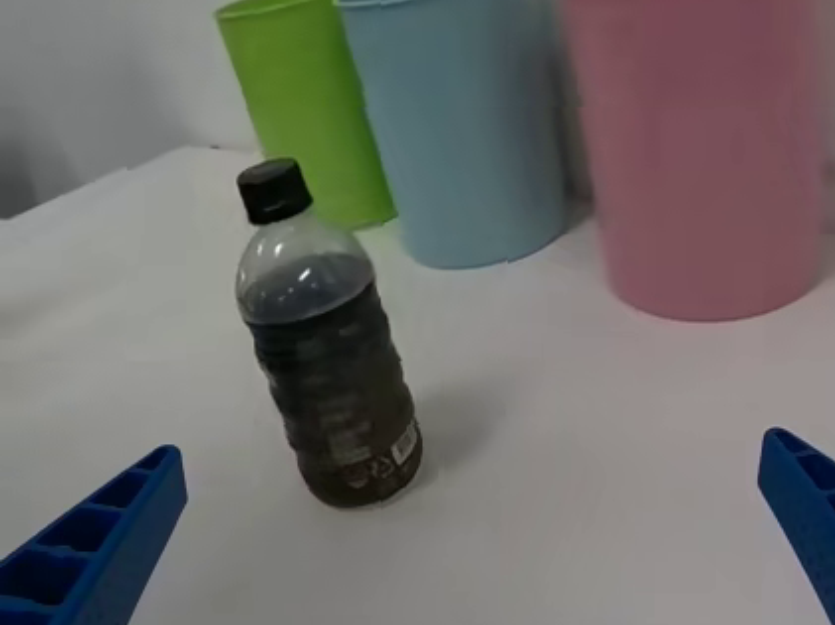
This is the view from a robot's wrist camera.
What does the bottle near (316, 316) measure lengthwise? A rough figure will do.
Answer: Around 18 cm
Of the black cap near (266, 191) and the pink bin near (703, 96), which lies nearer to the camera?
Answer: The black cap
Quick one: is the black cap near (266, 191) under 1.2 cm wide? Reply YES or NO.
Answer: NO
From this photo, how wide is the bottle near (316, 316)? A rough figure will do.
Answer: Around 6 cm
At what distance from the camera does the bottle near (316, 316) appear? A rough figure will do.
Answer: Around 36 cm
